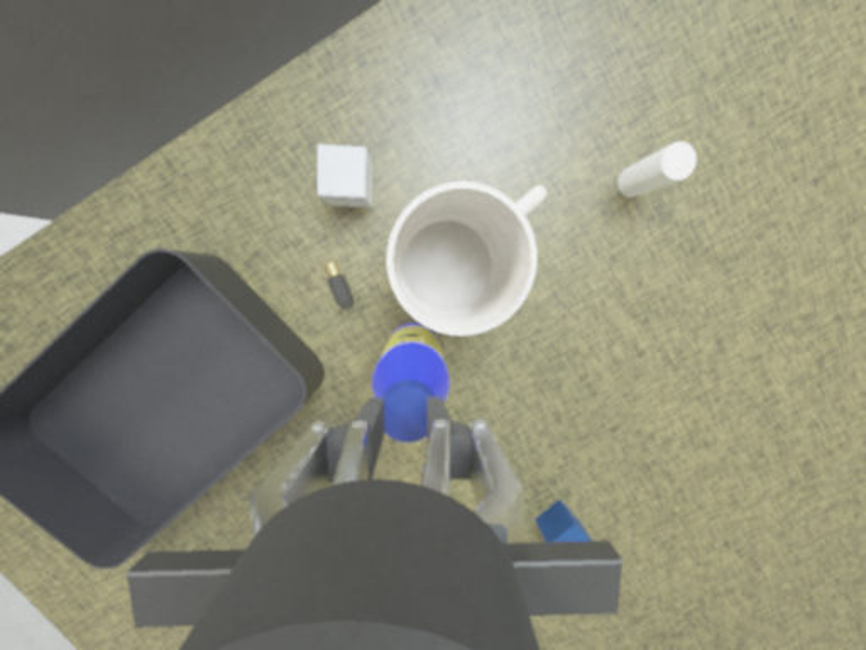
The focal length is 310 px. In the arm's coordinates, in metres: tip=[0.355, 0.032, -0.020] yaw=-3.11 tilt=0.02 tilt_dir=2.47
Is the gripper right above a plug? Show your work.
Plug: at (339, 285)
Going straight down, the gripper lands at: (406, 412)
Gap right in the picture ≈ -0.065 m
Gap up in the picture ≈ 0.061 m
Picture right, in the arm's axes = (cos(yaw), sin(yaw)) = (cos(-3.11), sin(-3.11)) = (-1.000, -0.032)
Picture up, in the arm's axes = (-sin(yaw), cos(yaw)) = (0.032, -1.000)
Move = gap right * picture right + gap up * picture up = -0.065 * (-1.000, -0.032) + 0.061 * (0.032, -1.000) = (0.067, -0.059) m
Target = tip + move = (0.355, 0.032) + (0.067, -0.059) = (0.422, -0.027) m
Distance to move = sqrt(0.067^2 + (-0.059)^2) = 0.089 m
Lined up (within 0.02 m)? 0.089 >= 0.02, so no
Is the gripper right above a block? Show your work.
Block: at (345, 175)
Going straight down, the gripper lands at: (406, 412)
Gap right in the picture ≈ -0.050 m
Gap up in the picture ≈ 0.147 m
Picture right, in the arm's axes = (cos(yaw), sin(yaw)) = (cos(-3.11), sin(-3.11)) = (-1.000, -0.032)
Picture up, in the arm's axes = (-sin(yaw), cos(yaw)) = (0.032, -1.000)
Move = gap right * picture right + gap up * picture up = -0.050 * (-1.000, -0.032) + 0.147 * (0.032, -1.000) = (0.055, -0.145) m
Target = tip + move = (0.355, 0.032) + (0.055, -0.145) = (0.410, -0.113) m
Distance to move = sqrt(0.055^2 + (-0.145)^2) = 0.155 m
Lined up (within 0.02 m)? 0.155 >= 0.02, so no
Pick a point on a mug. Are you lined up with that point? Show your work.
Mug: at (464, 256)
Going straight down, the gripper lands at: (406, 412)
Gap right in the picture ≈ 0.049 m
Gap up in the picture ≈ 0.088 m
Picture right, in the arm's axes = (cos(yaw), sin(yaw)) = (cos(-3.11), sin(-3.11)) = (-1.000, -0.032)
Picture up, in the arm's axes = (-sin(yaw), cos(yaw)) = (0.032, -1.000)
Move = gap right * picture right + gap up * picture up = 0.049 * (-1.000, -0.032) + 0.088 * (0.032, -1.000) = (-0.046, -0.090) m
Target = tip + move = (0.355, 0.032) + (-0.046, -0.090) = (0.309, -0.058) m
Distance to move = sqrt((-0.046)^2 + (-0.090)^2) = 0.101 m
Lined up (within 0.02 m)? 0.101 >= 0.02, so no
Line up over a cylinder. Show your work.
Cylinder: at (658, 170)
Going straight down, the gripper lands at: (406, 412)
Gap right in the picture ≈ 0.193 m
Gap up in the picture ≈ 0.150 m
Picture right, in the arm's axes = (cos(yaw), sin(yaw)) = (cos(-3.11), sin(-3.11)) = (-1.000, -0.032)
Picture up, in the arm's axes = (-sin(yaw), cos(yaw)) = (0.032, -1.000)
Move = gap right * picture right + gap up * picture up = 0.193 * (-1.000, -0.032) + 0.150 * (0.032, -1.000) = (-0.188, -0.156) m
Target = tip + move = (0.355, 0.032) + (-0.188, -0.156) = (0.167, -0.124) m
Distance to move = sqrt((-0.188)^2 + (-0.156)^2) = 0.244 m
Lined up already (within 0.02 m)? 0.244 >= 0.02, so no
